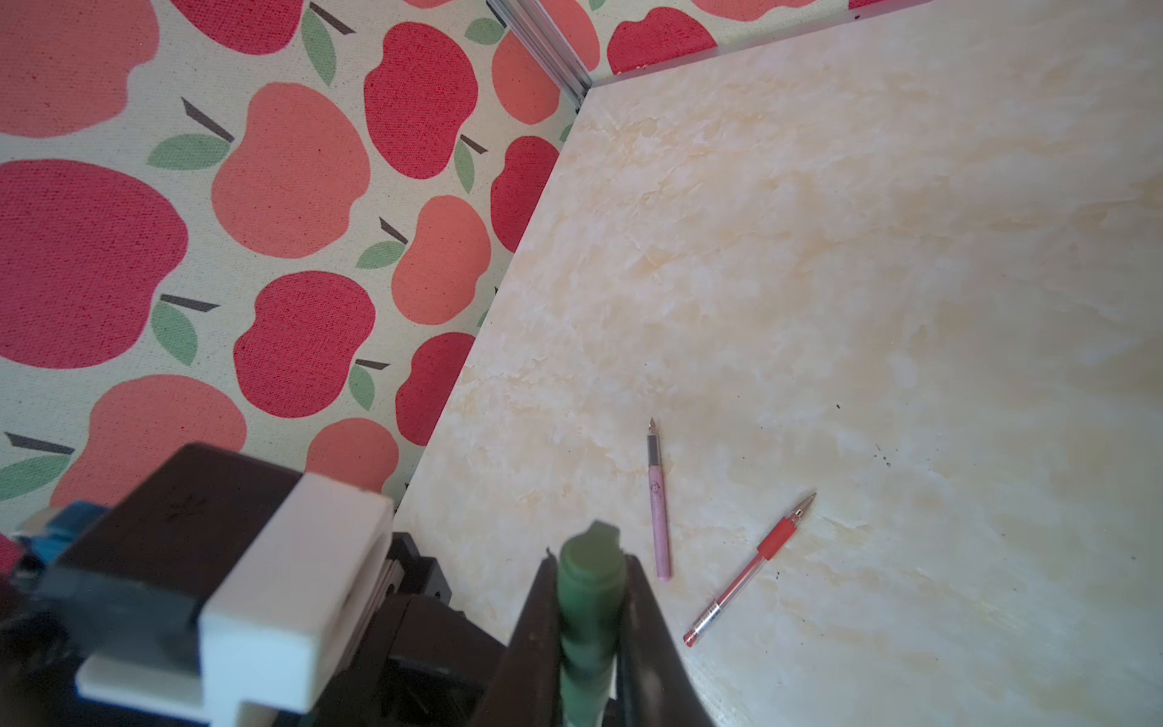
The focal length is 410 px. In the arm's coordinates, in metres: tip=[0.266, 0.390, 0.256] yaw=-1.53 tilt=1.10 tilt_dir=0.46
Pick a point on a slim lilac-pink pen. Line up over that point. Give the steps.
Slim lilac-pink pen: at (658, 504)
Going straight down, the gripper lands at: (818, 572)
Error right in the picture ≈ -0.110 m
Error up in the picture ≈ 0.049 m
Picture right, in the arm's axes = (cos(yaw), sin(yaw)) = (cos(-1.53), sin(-1.53)) = (0.041, -0.999)
Picture up, in the arm's axes = (-sin(yaw), cos(yaw)) = (0.999, 0.041)
Move = error right × picture right + error up × picture up = -0.110 × (0.041, -0.999) + 0.049 × (0.999, 0.041) = (0.044, 0.112) m
Goal = tip + move = (0.266, 0.390) + (0.044, 0.112) = (0.310, 0.502) m
Length of the move = √(0.044² + 0.112²) = 0.120 m
Already lined up (within 0.02 m)? 0.120 ≥ 0.02, so no
